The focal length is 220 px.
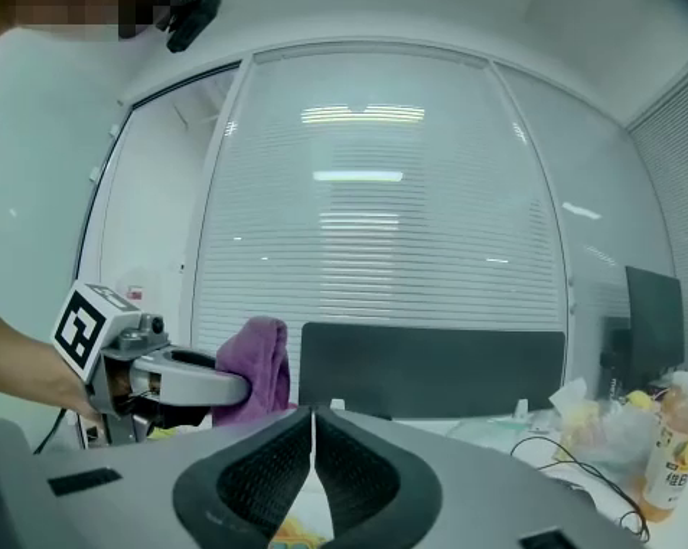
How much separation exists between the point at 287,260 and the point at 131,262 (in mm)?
1600

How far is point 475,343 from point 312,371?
435 mm

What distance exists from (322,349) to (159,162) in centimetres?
224.9

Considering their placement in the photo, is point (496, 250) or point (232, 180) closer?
point (496, 250)

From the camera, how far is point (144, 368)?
119 mm

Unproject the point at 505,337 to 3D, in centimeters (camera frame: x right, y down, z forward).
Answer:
(45.0, 16.1, 52.5)

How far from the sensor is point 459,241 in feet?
2.05

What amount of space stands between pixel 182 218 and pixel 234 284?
1.81m

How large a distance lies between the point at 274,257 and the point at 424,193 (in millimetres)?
500

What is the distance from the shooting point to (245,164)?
0.70 meters

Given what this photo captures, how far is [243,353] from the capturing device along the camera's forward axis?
0.16 m

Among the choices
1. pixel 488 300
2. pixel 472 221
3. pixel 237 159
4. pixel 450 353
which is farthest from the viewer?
pixel 237 159

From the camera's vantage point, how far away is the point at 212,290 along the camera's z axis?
60.0 cm

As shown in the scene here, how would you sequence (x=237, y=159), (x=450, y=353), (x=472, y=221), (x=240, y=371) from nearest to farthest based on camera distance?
(x=240, y=371) < (x=450, y=353) < (x=472, y=221) < (x=237, y=159)

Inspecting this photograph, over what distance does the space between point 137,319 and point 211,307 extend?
485 mm

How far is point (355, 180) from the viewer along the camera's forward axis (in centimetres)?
67.5

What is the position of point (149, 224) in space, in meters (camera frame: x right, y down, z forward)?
(-1.617, -0.481, 1.406)

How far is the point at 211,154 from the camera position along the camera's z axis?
696mm

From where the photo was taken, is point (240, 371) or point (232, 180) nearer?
point (240, 371)

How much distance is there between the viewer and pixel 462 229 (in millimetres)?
634

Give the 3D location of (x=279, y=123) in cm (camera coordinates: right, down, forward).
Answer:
(-23.2, -59.7, 74.6)

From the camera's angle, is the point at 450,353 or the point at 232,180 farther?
the point at 232,180

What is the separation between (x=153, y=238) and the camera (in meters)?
1.45
